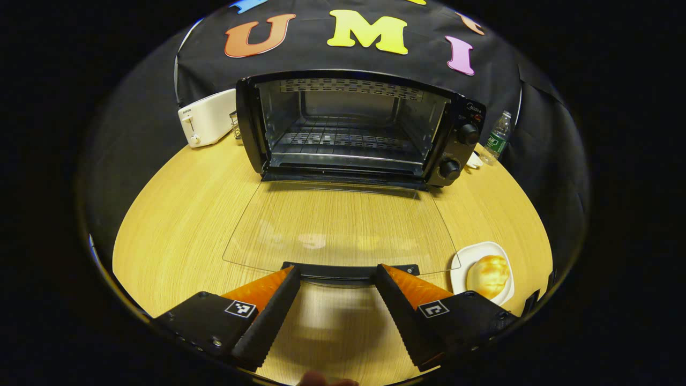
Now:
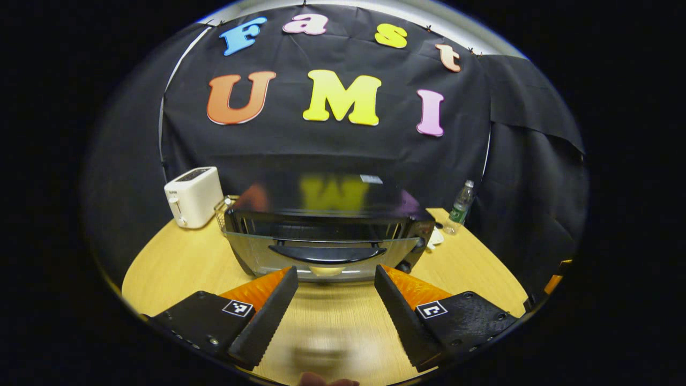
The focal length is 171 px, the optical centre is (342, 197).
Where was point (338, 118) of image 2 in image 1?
[365, 45]
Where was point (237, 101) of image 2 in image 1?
[256, 38]
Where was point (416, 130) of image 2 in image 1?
[446, 65]
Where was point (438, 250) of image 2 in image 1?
[478, 173]
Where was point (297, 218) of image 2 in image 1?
[328, 74]
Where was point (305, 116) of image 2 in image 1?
[330, 42]
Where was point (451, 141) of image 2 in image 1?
[484, 83]
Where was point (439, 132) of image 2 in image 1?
[471, 72]
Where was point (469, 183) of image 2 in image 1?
[507, 114]
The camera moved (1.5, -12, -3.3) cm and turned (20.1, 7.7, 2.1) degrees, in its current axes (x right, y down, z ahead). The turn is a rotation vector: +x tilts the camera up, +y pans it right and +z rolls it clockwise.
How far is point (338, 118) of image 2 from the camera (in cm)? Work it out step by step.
In image 1: (365, 45)
Lens distortion: too large to triangulate
Depth by eye ≈ 62.6 cm
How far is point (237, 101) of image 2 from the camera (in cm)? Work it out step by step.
In image 1: (256, 38)
Lens distortion: too large to triangulate
Depth by eye ≈ 49.4 cm
